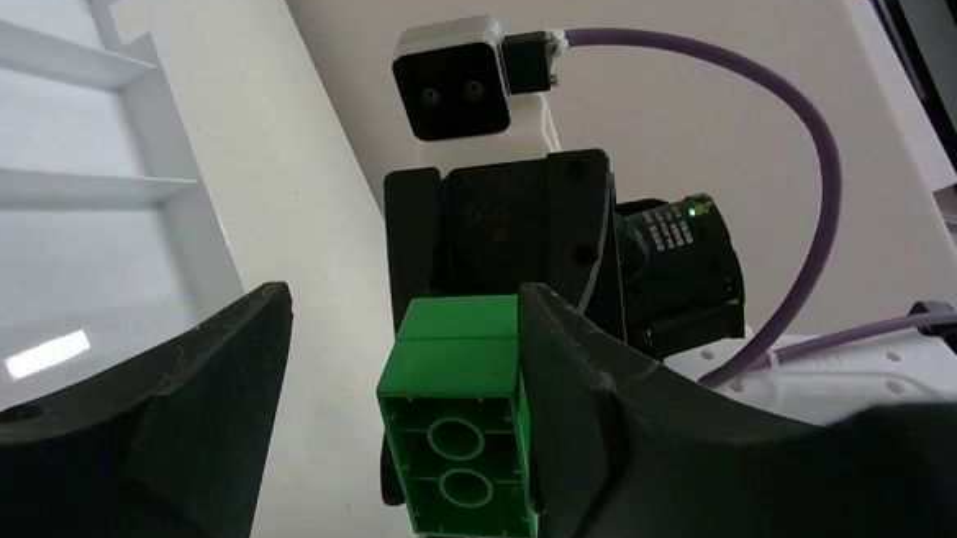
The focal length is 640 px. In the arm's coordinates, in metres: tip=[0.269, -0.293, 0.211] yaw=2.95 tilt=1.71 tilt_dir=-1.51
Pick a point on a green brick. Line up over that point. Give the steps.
Green brick: pixel (453, 402)
Where the gripper would land: left of the image
Gap right in the image ≈ 0.021 m
Gap up in the image ≈ -0.016 m
Image right, in the arm's axes = (cos(yaw), sin(yaw)) = (cos(2.95), sin(2.95)) = (-0.982, 0.190)
Image up, in the arm's axes = (-sin(yaw), cos(yaw)) = (-0.190, -0.982)
Move = gap right × image right + gap up × image up = 0.021 × (-0.982, 0.190) + (-0.016) × (-0.190, -0.982) = (-0.018, 0.020) m
New position = tip + move = (0.269, -0.293) + (-0.018, 0.020) = (0.251, -0.273) m
Length of the move = √((-0.018)² + 0.020²) = 0.027 m
Lined up before the move (within 0.02 m)? 0.027 ≥ 0.02, so no
